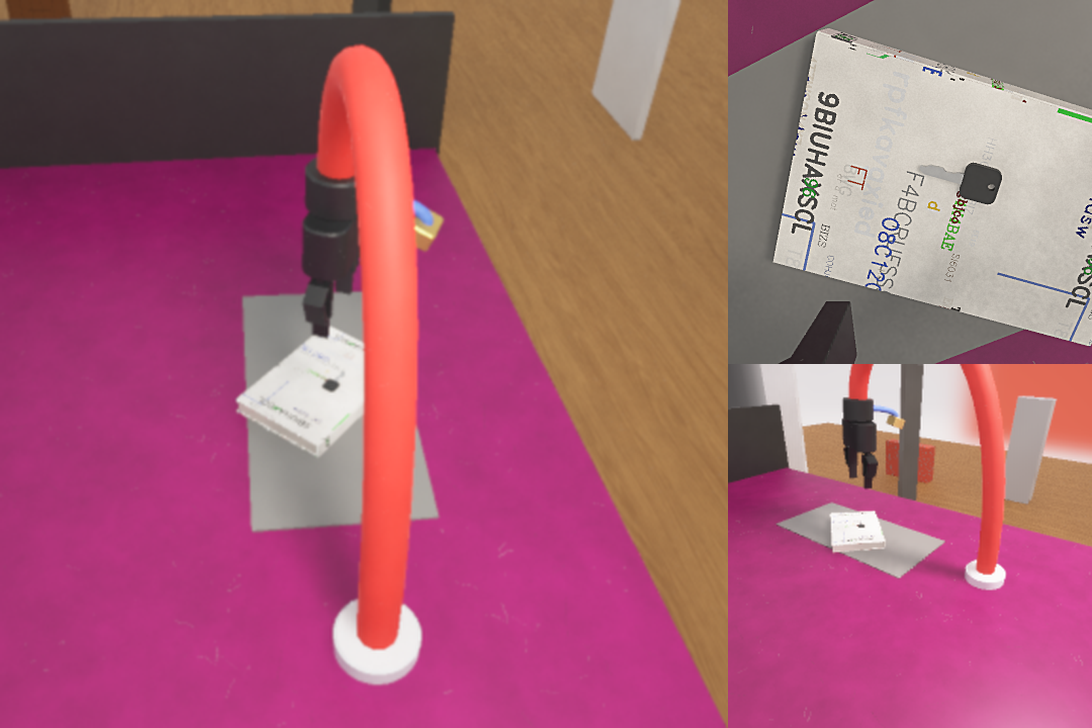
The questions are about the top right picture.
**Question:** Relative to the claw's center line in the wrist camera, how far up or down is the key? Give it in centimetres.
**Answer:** 0.3 centimetres up

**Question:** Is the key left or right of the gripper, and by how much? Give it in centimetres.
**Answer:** 0.8 centimetres left

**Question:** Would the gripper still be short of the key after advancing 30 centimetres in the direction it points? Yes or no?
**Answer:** no

